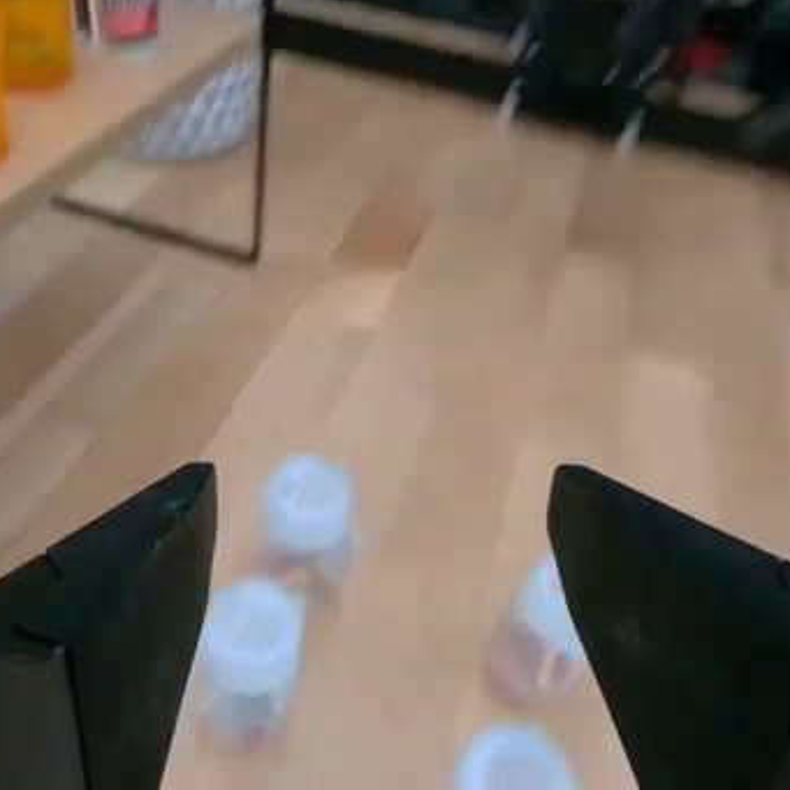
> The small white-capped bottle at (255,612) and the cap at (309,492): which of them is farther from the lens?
cap
